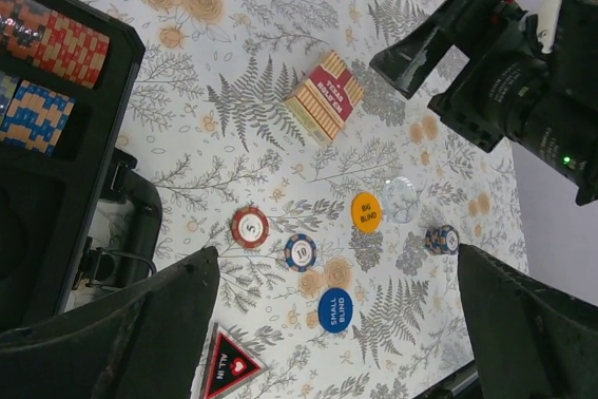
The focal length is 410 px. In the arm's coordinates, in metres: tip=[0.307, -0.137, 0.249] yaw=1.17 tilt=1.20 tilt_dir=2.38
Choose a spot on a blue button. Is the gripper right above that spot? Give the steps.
Blue button: at (335, 309)
Spot straight below the gripper: (135, 270)
Error right in the picture ≈ 0.211 m
Error up in the picture ≈ -0.040 m
Picture right, in the arm's axes = (cos(yaw), sin(yaw)) = (cos(1.17), sin(1.17)) = (0.390, 0.921)
Picture up, in the arm's axes = (-sin(yaw), cos(yaw)) = (-0.921, 0.390)
Move = error right * picture right + error up * picture up = 0.211 * (0.390, 0.921) + (-0.040) * (-0.921, 0.390) = (0.119, 0.179) m
Target = tip + move = (0.307, -0.137) + (0.119, 0.179) = (0.426, 0.042) m
Length of the move = sqrt(0.119^2 + 0.179^2) = 0.215 m
Lined up (within 0.02 m)? 0.215 >= 0.02, so no
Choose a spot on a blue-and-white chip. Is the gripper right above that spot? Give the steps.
Blue-and-white chip: at (301, 252)
Spot straight below the gripper: (135, 270)
Error right in the picture ≈ 0.162 m
Error up in the picture ≈ 0.021 m
Picture right, in the arm's axes = (cos(yaw), sin(yaw)) = (cos(1.17), sin(1.17)) = (0.390, 0.921)
Picture up, in the arm's axes = (-sin(yaw), cos(yaw)) = (-0.921, 0.390)
Move = error right * picture right + error up * picture up = 0.162 * (0.390, 0.921) + 0.021 * (-0.921, 0.390) = (0.044, 0.157) m
Target = tip + move = (0.307, -0.137) + (0.044, 0.157) = (0.351, 0.020) m
Length of the move = sqrt(0.044^2 + 0.157^2) = 0.163 m
Lined up (within 0.02 m)? 0.163 >= 0.02, so no
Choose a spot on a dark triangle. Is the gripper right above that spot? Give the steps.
Dark triangle: at (232, 366)
Spot straight below the gripper: (135, 270)
Error right in the picture ≈ 0.086 m
Error up in the picture ≈ -0.083 m
Picture right, in the arm's axes = (cos(yaw), sin(yaw)) = (cos(1.17), sin(1.17)) = (0.390, 0.921)
Picture up, in the arm's axes = (-sin(yaw), cos(yaw)) = (-0.921, 0.390)
Move = error right * picture right + error up * picture up = 0.086 * (0.390, 0.921) + (-0.083) * (-0.921, 0.390) = (0.110, 0.047) m
Target = tip + move = (0.307, -0.137) + (0.110, 0.047) = (0.417, -0.090) m
Length of the move = sqrt(0.110^2 + 0.047^2) = 0.120 m
Lined up (within 0.02 m)? 0.120 >= 0.02, so no
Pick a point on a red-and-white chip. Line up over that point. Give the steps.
Red-and-white chip: at (250, 227)
Spot straight below the gripper: (135, 270)
Error right in the picture ≈ 0.099 m
Error up in the picture ≈ 0.042 m
Picture right, in the arm's axes = (cos(yaw), sin(yaw)) = (cos(1.17), sin(1.17)) = (0.390, 0.921)
Picture up, in the arm's axes = (-sin(yaw), cos(yaw)) = (-0.921, 0.390)
Move = error right * picture right + error up * picture up = 0.099 * (0.390, 0.921) + 0.042 * (-0.921, 0.390) = (0.000, 0.108) m
Target = tip + move = (0.307, -0.137) + (0.000, 0.108) = (0.307, -0.029) m
Length of the move = sqrt(0.000^2 + 0.108^2) = 0.108 m
Lined up to begin with (within 0.02 m)? 0.108 >= 0.02, so no
